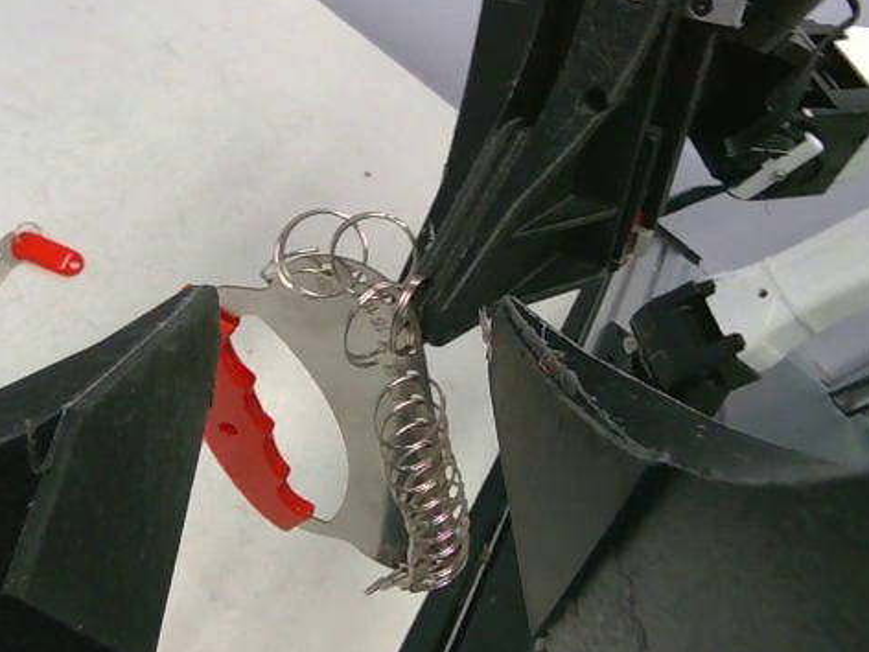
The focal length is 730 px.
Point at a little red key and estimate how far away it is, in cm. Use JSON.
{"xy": [34, 247], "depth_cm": 48.3}
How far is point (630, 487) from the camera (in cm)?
6.5
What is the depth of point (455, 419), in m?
0.558
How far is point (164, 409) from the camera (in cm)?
11.3
